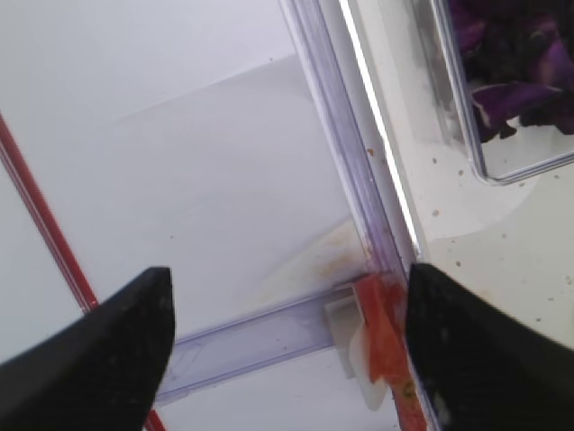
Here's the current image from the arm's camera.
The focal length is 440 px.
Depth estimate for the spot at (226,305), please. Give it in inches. 10.2 inches
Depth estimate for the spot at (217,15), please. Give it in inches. 8.2 inches
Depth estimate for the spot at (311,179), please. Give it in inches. 9.2 inches
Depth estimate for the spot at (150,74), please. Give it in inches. 8.5 inches
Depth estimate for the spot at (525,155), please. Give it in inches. 9.0 inches
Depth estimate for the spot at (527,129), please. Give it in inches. 8.8 inches
